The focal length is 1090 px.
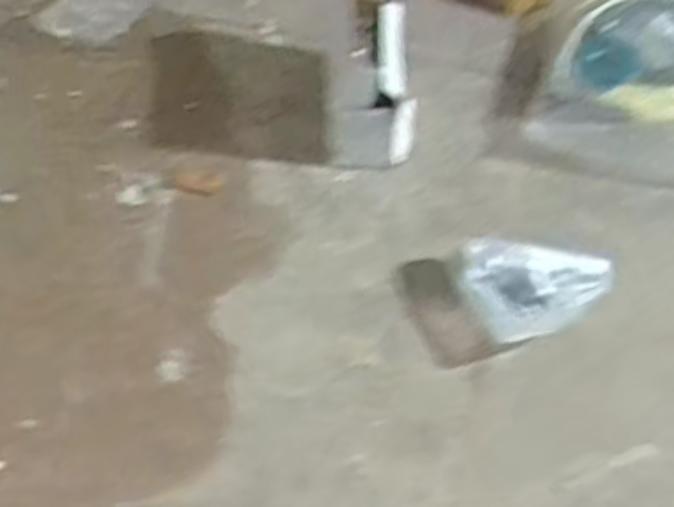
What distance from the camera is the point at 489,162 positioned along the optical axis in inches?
30.28

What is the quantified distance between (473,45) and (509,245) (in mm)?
218

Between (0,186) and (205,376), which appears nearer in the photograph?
(205,376)

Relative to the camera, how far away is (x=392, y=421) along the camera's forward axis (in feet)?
2.06

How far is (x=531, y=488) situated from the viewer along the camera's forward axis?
1.970 ft

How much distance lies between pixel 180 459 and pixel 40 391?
9.2 centimetres

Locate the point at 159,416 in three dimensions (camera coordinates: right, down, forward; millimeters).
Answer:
(-103, 94, 632)

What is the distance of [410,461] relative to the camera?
61.3 centimetres

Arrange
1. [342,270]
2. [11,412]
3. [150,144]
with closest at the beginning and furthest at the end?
[11,412], [342,270], [150,144]

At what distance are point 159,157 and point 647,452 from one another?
378mm

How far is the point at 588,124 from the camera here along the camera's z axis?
75.8 cm

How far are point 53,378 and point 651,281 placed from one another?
36.5 centimetres

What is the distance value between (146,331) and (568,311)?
25.7 cm

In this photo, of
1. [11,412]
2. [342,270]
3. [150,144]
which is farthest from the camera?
[150,144]

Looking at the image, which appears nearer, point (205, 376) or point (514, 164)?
point (205, 376)

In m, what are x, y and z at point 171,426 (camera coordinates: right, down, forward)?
(-0.095, 0.099, 0.628)

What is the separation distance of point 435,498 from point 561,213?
0.22m

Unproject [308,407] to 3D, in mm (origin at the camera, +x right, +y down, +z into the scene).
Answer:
(-17, 89, 639)

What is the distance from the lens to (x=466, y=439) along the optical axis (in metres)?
0.62

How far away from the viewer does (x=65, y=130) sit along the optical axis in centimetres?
77.8

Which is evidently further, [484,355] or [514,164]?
[514,164]

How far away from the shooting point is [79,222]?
71.5 centimetres

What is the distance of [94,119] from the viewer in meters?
0.79
